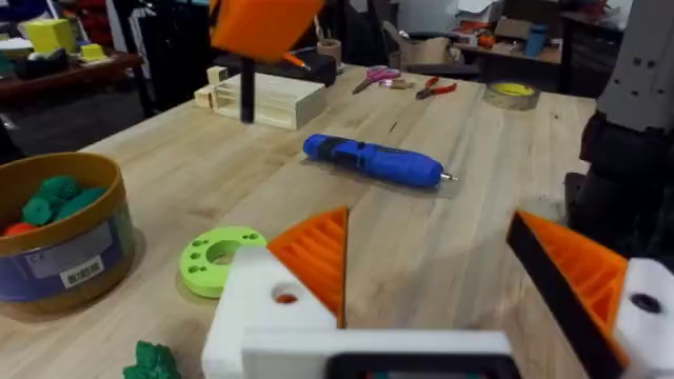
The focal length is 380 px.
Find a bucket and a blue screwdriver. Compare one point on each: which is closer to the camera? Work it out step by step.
Bucket: at (58, 242), depth ≈ 30.2 cm
Blue screwdriver: at (375, 163), depth ≈ 52.2 cm
Comparison: 30.2 < 52.2
Closer: bucket
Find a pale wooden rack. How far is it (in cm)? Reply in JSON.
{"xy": [263, 97], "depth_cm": 69.6}
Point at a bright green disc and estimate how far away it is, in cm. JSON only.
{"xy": [219, 261], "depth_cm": 39.8}
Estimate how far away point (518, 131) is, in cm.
69.0
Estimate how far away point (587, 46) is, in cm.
147.8
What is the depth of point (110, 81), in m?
3.509
